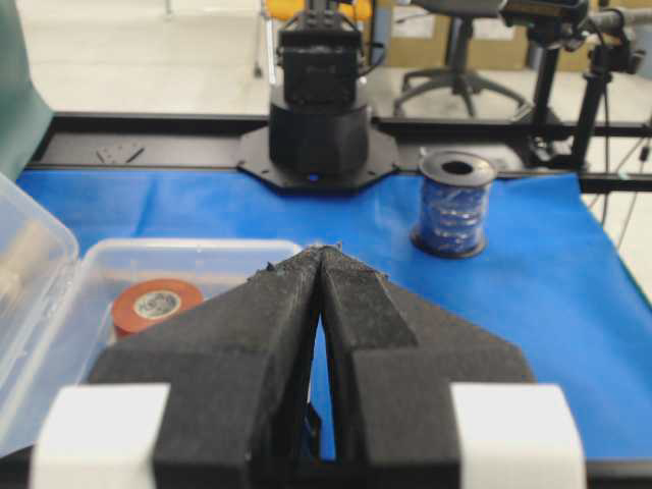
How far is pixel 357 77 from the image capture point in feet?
2.34

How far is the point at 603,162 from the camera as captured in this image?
2.913ft

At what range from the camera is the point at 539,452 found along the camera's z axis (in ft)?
0.18

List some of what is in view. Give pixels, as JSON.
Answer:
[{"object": "tape roll", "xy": [156, 304]}]

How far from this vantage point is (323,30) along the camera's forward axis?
688 mm

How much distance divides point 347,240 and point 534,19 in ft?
0.98

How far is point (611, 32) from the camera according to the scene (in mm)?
757

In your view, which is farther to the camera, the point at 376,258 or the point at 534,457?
the point at 376,258

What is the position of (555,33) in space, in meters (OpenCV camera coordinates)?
(0.250, -0.214, 0.668)

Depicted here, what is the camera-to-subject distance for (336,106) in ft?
2.38

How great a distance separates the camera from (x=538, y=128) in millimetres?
908

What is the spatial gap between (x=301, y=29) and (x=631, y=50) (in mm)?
394

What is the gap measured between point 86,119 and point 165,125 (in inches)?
4.28

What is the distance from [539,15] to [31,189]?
1.905 ft

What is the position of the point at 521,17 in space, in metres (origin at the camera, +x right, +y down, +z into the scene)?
(0.214, -0.230, 0.668)

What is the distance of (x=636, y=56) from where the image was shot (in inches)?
30.04
